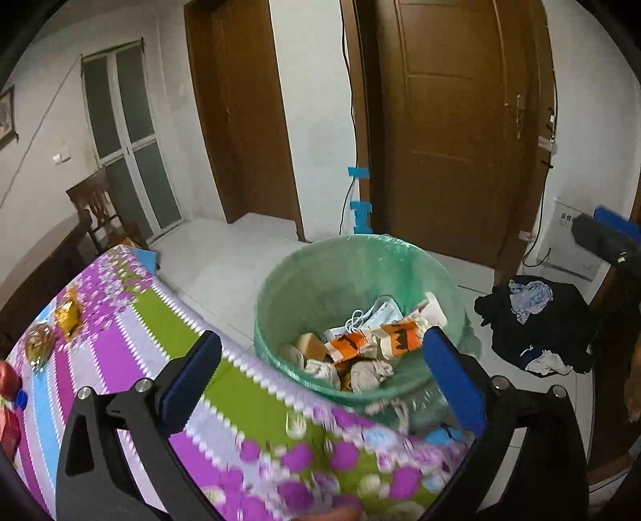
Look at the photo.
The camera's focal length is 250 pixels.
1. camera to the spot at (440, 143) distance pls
around 109.4 centimetres
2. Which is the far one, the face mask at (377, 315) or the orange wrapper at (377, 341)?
the face mask
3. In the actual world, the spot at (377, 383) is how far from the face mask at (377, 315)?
around 13.9 centimetres
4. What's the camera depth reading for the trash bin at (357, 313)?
around 43.1 centimetres
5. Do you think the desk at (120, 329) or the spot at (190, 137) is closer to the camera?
the desk at (120, 329)
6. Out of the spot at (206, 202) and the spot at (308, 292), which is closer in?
the spot at (308, 292)
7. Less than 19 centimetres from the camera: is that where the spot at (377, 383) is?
no
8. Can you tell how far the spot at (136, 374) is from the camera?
around 19.1 centimetres
